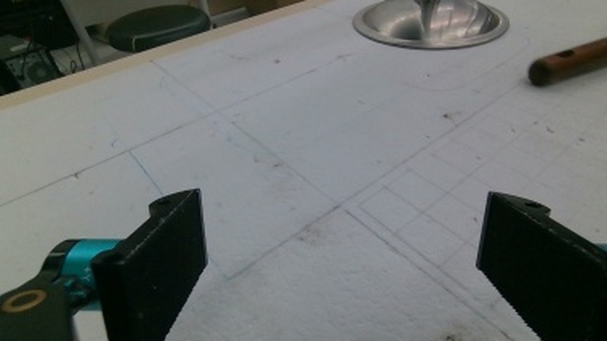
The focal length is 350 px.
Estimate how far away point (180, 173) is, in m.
0.204
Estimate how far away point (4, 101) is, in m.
0.333
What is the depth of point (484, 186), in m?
0.180
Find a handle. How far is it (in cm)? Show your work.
Location: (598, 53)
Opposite edges: (585, 43), (593, 69)
Span in pixels = √((593 - 585)² + (69 - 43)²) = 27 px
True span ≈ 2.0 cm
Distance = focal length × true span / span in pixels = 350 × 2.0 / 27 = 25.9 cm
